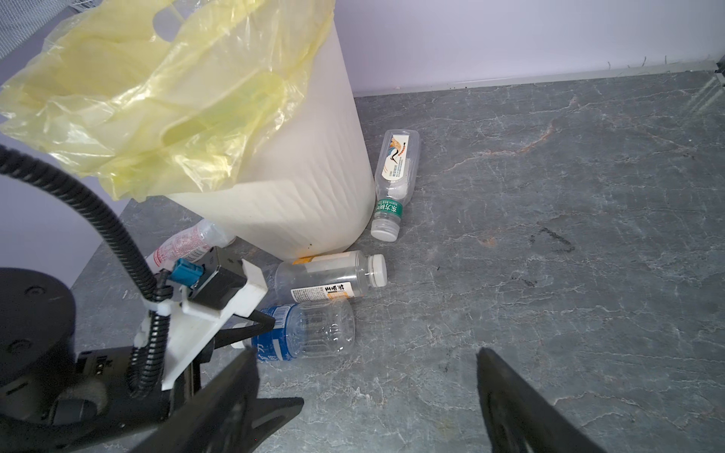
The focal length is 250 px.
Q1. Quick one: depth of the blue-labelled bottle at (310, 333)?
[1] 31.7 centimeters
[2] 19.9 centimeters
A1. [1]

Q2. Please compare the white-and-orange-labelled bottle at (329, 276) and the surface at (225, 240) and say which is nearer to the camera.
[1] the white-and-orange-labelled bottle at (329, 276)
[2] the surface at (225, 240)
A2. [1]

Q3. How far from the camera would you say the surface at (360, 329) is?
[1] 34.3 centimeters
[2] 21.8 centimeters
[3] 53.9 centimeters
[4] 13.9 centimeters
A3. [1]

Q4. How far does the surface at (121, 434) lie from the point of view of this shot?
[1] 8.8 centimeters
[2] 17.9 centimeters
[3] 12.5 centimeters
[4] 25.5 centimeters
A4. [2]

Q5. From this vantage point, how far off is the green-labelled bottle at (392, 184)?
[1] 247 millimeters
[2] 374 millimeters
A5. [2]

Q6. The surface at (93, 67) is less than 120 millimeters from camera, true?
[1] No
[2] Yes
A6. [1]

